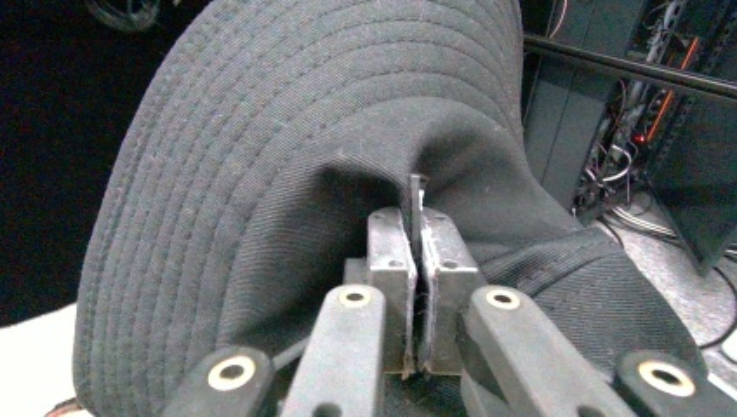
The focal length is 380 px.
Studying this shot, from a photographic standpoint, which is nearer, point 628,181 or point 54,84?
point 54,84

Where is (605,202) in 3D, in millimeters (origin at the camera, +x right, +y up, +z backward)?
(959, 23, -1515)

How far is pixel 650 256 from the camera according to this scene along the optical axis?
1.424 m

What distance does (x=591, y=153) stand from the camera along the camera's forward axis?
53.00 inches

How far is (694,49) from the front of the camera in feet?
4.391

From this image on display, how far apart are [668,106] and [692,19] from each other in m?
0.299

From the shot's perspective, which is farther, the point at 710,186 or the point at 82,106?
the point at 710,186

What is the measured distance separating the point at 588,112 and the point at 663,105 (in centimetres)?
54.0

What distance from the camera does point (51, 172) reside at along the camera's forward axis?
0.909 m

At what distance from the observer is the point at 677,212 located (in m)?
1.394

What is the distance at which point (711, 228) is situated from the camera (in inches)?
47.09

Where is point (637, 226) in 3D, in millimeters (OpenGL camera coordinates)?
(1108, -76, -1544)

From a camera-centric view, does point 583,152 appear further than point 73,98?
Yes

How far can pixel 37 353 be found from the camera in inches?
40.46

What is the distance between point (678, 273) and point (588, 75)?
813 mm

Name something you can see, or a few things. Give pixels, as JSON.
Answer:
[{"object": "dark fabric", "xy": [287, 155]}]

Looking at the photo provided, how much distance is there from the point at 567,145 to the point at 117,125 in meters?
1.338

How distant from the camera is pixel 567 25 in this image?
112.2 centimetres
